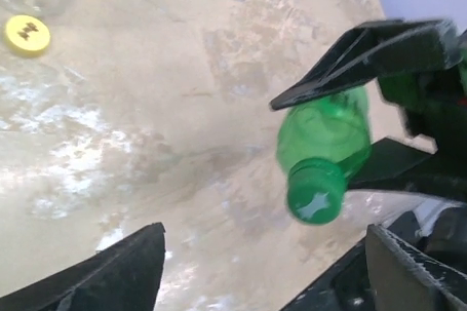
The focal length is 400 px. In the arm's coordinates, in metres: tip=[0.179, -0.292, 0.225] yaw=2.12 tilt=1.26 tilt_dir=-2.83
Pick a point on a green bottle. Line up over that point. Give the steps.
Green bottle: pixel (323, 139)
Where the gripper would land: (104, 271)
Error right in the image ≈ 0.062 m
Error up in the image ≈ 0.064 m
Image right, in the arm's axes = (cos(yaw), sin(yaw)) = (cos(2.12), sin(2.12)) = (-0.522, 0.853)
Image up, in the arm's axes = (-sin(yaw), cos(yaw)) = (-0.853, -0.522)
Move = error right × image right + error up × image up = 0.062 × (-0.522, 0.853) + 0.064 × (-0.853, -0.522) = (-0.087, 0.019) m
New position = tip + move = (0.179, -0.292) + (-0.087, 0.019) = (0.092, -0.273) m
Distance to move = √((-0.087)² + 0.019²) = 0.089 m
Lined up already (within 0.02 m)? 0.089 ≥ 0.02, so no
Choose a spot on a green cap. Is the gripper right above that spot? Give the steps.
Green cap: pixel (316, 182)
Where the gripper would land: (104, 271)
Error right in the image ≈ 0.045 m
Error up in the image ≈ 0.033 m
Image right, in the arm's axes = (cos(yaw), sin(yaw)) = (cos(2.12), sin(2.12)) = (-0.522, 0.853)
Image up, in the arm's axes = (-sin(yaw), cos(yaw)) = (-0.853, -0.522)
Move = error right × image right + error up × image up = 0.045 × (-0.522, 0.853) + 0.033 × (-0.853, -0.522) = (-0.052, 0.021) m
New position = tip + move = (0.179, -0.292) + (-0.052, 0.021) = (0.127, -0.271) m
Distance to move = √((-0.052)² + 0.021²) = 0.056 m
Lined up (within 0.02 m)? 0.056 ≥ 0.02, so no
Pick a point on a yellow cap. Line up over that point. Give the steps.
Yellow cap: pixel (27, 35)
Where the gripper would land: (104, 271)
Error right in the image ≈ -0.085 m
Error up in the image ≈ 0.167 m
Image right, in the arm's axes = (cos(yaw), sin(yaw)) = (cos(2.12), sin(2.12)) = (-0.522, 0.853)
Image up, in the arm's axes = (-sin(yaw), cos(yaw)) = (-0.853, -0.522)
Move = error right × image right + error up × image up = -0.085 × (-0.522, 0.853) + 0.167 × (-0.853, -0.522) = (-0.098, -0.160) m
New position = tip + move = (0.179, -0.292) + (-0.098, -0.160) = (0.081, -0.452) m
Distance to move = √((-0.098)² + (-0.160)²) = 0.188 m
Lined up already (within 0.02 m)? 0.188 ≥ 0.02, so no
